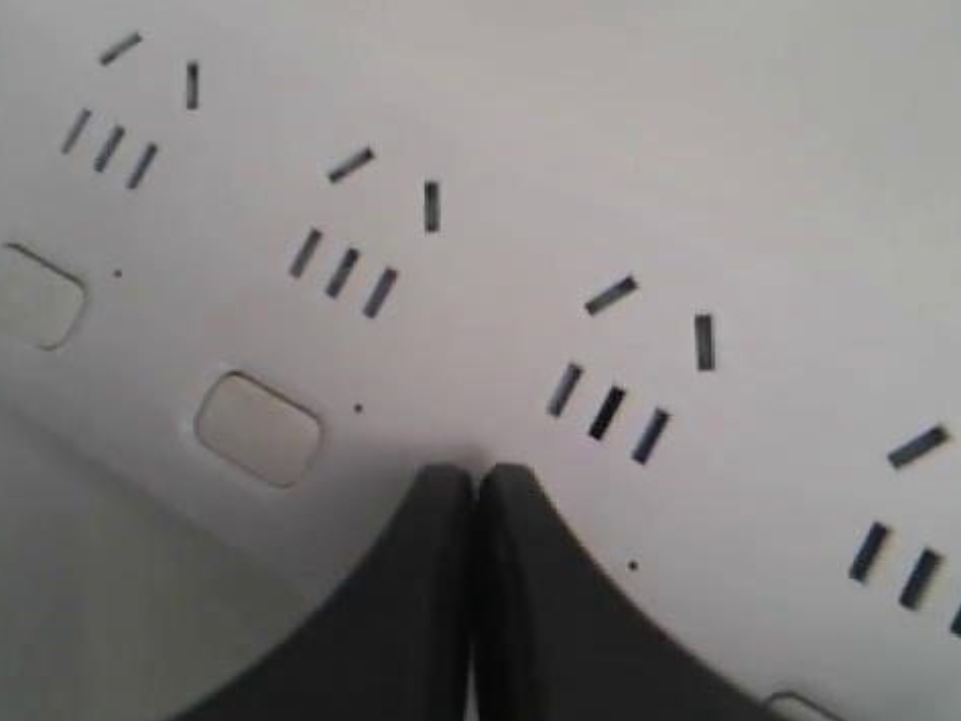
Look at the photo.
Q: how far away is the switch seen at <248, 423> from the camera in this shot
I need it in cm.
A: 13.9
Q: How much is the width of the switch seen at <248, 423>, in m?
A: 0.011
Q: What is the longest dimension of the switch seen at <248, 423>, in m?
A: 0.017
